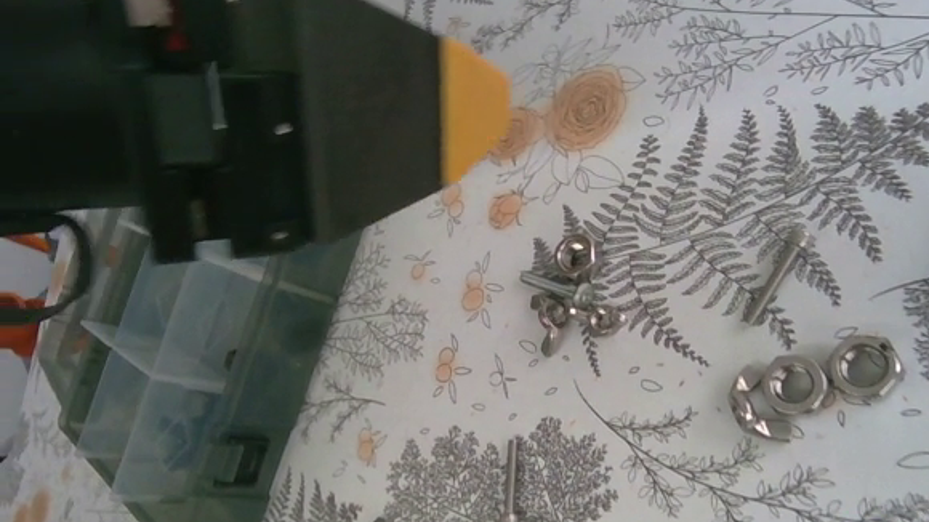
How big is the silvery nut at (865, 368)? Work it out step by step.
Actual size ≈ 1.9 cm
Edge pixels: (865, 335), (865, 397)
Apparent size = 397 − 335 = 62 px
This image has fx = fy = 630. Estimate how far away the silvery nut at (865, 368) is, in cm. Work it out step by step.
Distance from the camera = focal length × actual size ÷ apparent size = 630 × 1.9 ÷ 62 = 19.3 cm
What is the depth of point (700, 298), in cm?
23.1
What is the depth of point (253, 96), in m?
0.141
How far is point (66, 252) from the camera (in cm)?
64.2
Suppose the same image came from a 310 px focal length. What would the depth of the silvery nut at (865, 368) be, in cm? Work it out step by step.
Distance from the camera = focal length × actual size ÷ apparent size = 310 × 1.9 ÷ 62 = 9.5 cm
